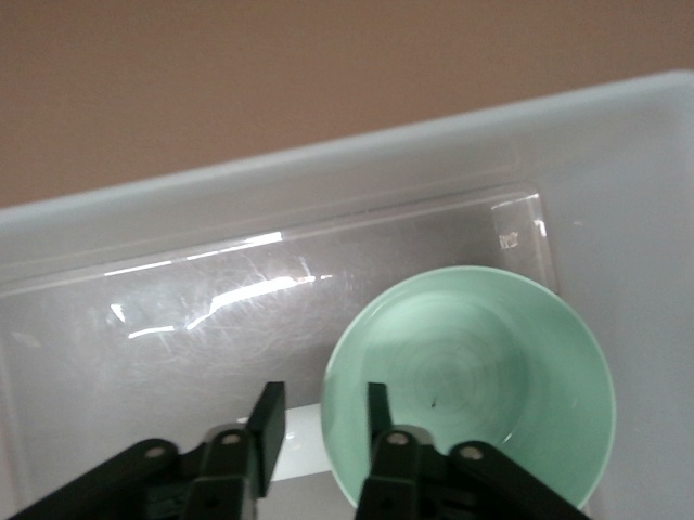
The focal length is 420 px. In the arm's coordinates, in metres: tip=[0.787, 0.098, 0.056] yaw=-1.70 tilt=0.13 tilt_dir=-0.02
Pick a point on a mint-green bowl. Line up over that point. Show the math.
Mint-green bowl: at (477, 380)
Where the gripper would land: (325, 415)
Offset right in the image: about 0.074 m
Offset up in the image: about 0.003 m
Image right, in the arm's axes = (cos(yaw), sin(yaw)) = (cos(-1.70), sin(-1.70)) = (-0.129, -0.992)
Image up, in the arm's axes = (-sin(yaw), cos(yaw)) = (0.992, -0.129)
Move = offset right * image right + offset up * image up = 0.074 * (-0.129, -0.992) + 0.003 * (0.992, -0.129) = (-0.007, -0.074) m
Goal = tip + move = (0.787, 0.098) + (-0.007, -0.074) = (0.780, 0.024) m
Length of the move = sqrt((-0.007)^2 + (-0.074)^2) = 0.074 m
Already lined up (within 0.02 m)? 0.074 >= 0.02, so no
